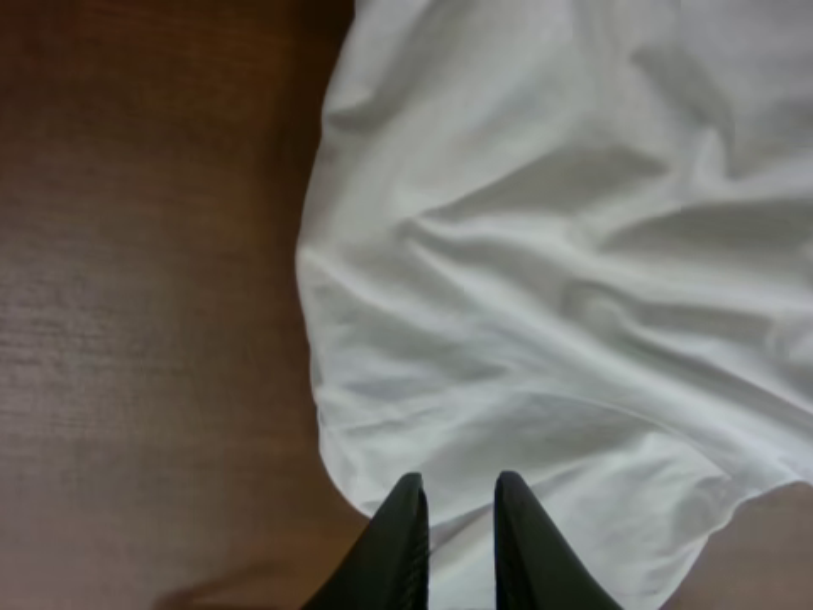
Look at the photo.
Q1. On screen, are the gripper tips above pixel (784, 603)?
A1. Yes

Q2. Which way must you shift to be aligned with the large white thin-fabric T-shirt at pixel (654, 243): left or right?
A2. Right

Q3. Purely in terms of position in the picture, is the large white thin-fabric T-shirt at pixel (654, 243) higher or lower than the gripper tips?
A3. Higher

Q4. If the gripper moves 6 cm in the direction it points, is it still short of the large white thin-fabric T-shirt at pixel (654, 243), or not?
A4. Yes

